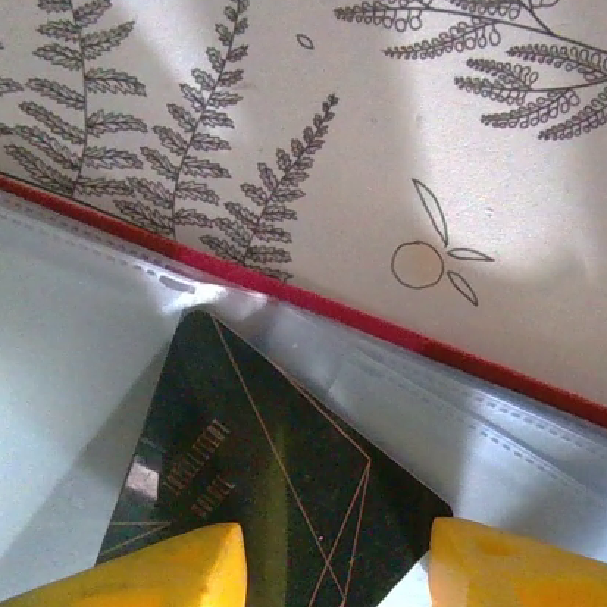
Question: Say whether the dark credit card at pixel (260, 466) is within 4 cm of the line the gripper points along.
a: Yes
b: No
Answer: a

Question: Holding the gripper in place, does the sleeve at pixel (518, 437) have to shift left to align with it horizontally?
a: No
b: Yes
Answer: b

